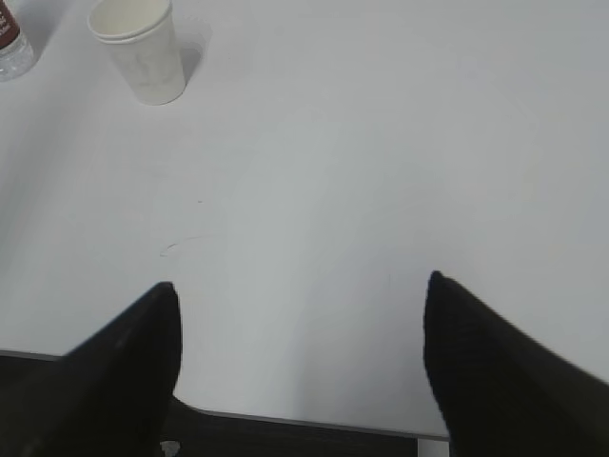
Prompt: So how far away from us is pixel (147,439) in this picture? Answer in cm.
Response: About 9.8 cm.

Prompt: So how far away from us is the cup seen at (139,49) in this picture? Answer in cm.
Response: About 41.2 cm.

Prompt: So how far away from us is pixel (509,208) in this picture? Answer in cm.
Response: About 38.9 cm.

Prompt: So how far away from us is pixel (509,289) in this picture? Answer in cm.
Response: About 34.9 cm.

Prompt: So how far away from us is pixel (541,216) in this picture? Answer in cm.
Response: About 38.4 cm.

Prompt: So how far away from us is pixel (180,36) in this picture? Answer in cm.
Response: About 53.9 cm.

